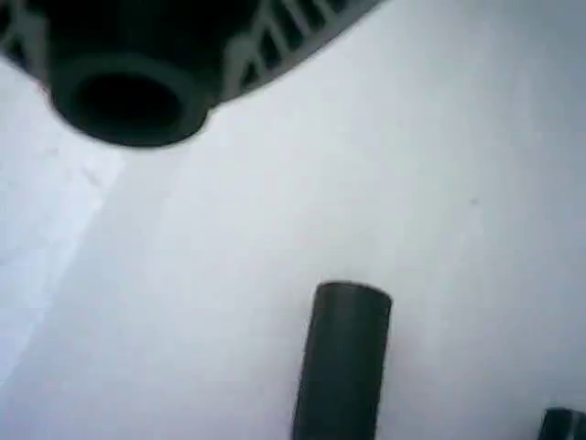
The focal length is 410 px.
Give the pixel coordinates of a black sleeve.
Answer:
(124, 96)

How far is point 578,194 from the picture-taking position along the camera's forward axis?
15.8 cm
